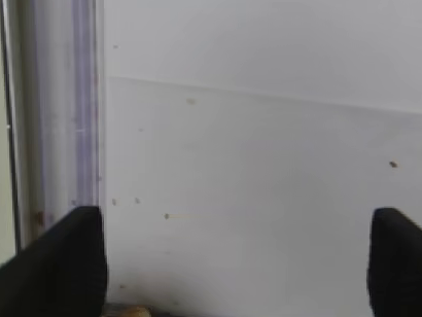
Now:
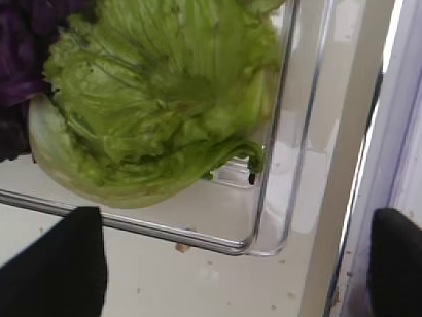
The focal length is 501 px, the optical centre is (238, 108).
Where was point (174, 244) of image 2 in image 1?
out of view
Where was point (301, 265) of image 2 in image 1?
hidden
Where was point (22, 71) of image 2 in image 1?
out of view
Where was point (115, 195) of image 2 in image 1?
out of view
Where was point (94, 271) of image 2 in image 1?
on the gripper
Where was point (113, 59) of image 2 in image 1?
out of view
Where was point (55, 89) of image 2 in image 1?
out of view
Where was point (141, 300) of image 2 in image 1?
out of view
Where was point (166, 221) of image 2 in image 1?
out of view
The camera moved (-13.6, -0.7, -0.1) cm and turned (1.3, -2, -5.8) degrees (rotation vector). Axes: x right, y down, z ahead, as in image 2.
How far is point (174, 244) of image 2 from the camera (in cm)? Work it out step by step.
Match in image 1: out of view, so can't triangulate
Estimated depth ~ 25.8 cm
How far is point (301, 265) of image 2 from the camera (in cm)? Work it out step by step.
Match in image 1: hidden, so can't triangulate
Estimated depth ~ 25.0 cm
